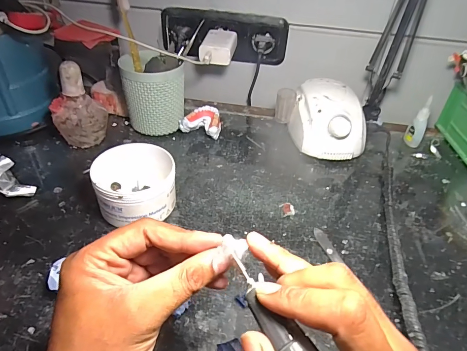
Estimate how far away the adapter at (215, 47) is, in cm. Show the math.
Opposite edges: (199, 47), (236, 47)
Physical size ≈ 6.3 cm
Size in the image = 236 − 199 = 37 px
Focal length ≈ 330 px
Distance from the camera = focal length × physical size / size in the image = 330 × 6.3 / 37 = 56.2 cm
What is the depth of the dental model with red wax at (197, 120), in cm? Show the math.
Opposite edges: (179, 122), (221, 122)
Physical size ≈ 6.9 cm
Size in the image = 221 − 179 = 42 px
Distance from the camera = focal length × physical size / size in the image = 330 × 6.9 / 42 = 54.2 cm
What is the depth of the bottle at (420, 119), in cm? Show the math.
Opposite edges: (432, 96), (408, 145)
Physical size ≈ 9.0 cm
Size in the image = √((432 − 408)² + (145 − 96)²) = 55 px
Distance from the camera = focal length × physical size / size in the image = 330 × 9.0 / 55 = 54.0 cm
